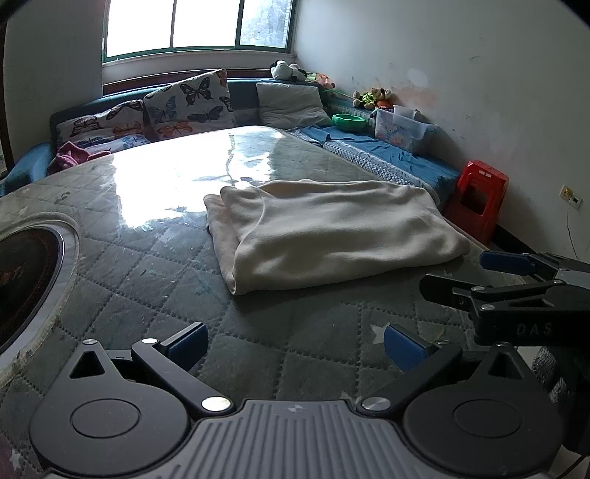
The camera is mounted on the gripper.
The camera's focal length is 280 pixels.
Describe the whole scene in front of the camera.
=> A folded cream cloth item lies on a table with a grey quilted cover, with a round black panel set in at the left. Behind the table are a blue sofa with cushions, some soft toys and a red stool, beneath a bright window. Black gripper parts with blue pads fill the foreground.
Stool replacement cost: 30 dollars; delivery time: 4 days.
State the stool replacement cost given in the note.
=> 30 dollars
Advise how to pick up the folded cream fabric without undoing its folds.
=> Support it from underneath and lift it level.
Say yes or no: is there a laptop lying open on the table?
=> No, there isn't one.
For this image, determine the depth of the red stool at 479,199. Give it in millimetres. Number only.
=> 1452
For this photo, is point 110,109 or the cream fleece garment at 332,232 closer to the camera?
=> cream fleece garment at 332,232
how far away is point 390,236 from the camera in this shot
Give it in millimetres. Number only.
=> 258
